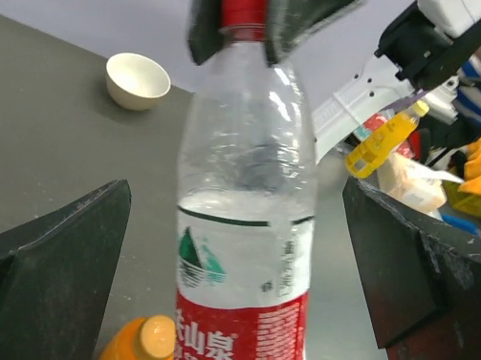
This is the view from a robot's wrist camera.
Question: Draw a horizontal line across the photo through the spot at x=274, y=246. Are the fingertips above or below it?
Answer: Above.

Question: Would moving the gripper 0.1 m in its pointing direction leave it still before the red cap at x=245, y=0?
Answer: No.

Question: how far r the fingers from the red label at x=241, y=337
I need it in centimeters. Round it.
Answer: 6 cm.

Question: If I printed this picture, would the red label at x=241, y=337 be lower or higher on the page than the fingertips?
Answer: Lower.

